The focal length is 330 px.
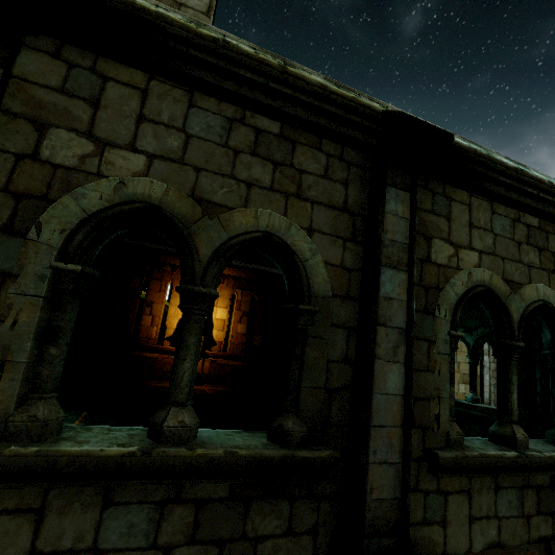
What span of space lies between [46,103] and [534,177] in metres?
5.35

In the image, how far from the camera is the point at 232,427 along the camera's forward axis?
728 centimetres

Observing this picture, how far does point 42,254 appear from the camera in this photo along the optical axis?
2467 millimetres

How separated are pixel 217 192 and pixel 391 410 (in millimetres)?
2557

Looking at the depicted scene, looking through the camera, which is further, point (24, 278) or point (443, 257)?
point (443, 257)

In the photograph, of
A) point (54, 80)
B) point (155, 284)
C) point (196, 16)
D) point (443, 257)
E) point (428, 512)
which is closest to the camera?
point (54, 80)

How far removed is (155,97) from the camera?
2932 mm

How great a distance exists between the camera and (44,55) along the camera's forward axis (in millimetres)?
2683

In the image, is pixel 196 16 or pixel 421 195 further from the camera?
pixel 196 16

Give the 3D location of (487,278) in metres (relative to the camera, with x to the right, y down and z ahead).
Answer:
(2.57, 0.01, 3.98)

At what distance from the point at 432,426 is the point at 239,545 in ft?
6.90

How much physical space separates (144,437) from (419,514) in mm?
2666

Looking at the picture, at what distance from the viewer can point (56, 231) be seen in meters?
2.52

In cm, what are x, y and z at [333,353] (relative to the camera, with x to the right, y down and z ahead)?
(53, 71, 312)

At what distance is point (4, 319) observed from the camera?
7.66ft

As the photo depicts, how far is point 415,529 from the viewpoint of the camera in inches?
123

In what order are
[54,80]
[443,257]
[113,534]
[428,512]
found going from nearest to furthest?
[113,534] → [54,80] → [428,512] → [443,257]

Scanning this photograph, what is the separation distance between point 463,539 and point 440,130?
4.13m

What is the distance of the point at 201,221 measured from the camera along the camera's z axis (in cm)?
290

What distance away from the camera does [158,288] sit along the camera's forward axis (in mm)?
14058

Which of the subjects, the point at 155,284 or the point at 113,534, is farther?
the point at 155,284

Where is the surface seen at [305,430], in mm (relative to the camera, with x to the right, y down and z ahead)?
(240, 1302, 2847)

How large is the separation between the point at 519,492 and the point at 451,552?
1.10 metres
